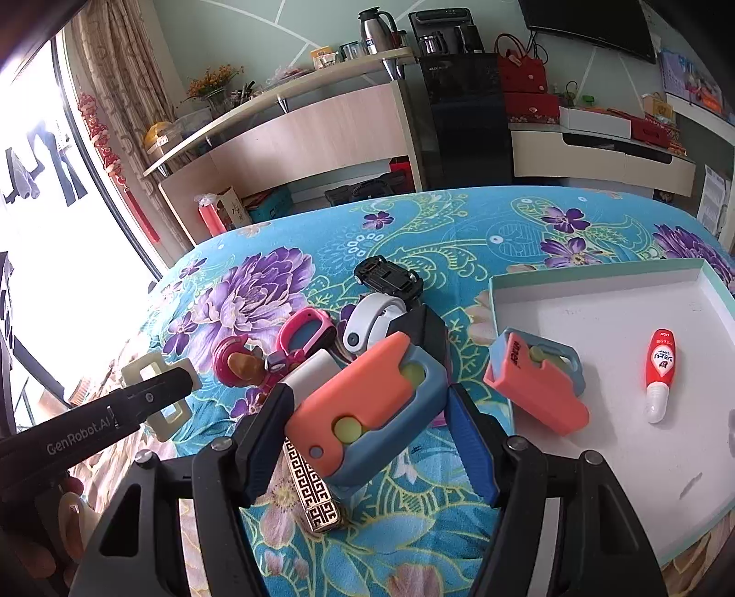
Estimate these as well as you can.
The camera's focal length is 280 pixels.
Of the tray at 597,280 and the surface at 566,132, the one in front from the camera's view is the tray at 597,280.
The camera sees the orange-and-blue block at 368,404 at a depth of 10.4 centimeters.
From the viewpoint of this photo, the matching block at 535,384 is 12.1 centimeters away.
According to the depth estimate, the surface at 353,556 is 11.9 centimeters from the camera.
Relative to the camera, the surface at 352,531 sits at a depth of 13.2 centimeters.
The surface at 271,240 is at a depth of 42.2 centimeters.
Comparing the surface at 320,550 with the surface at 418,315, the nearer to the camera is the surface at 320,550.
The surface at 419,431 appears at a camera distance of 10.7 centimeters.
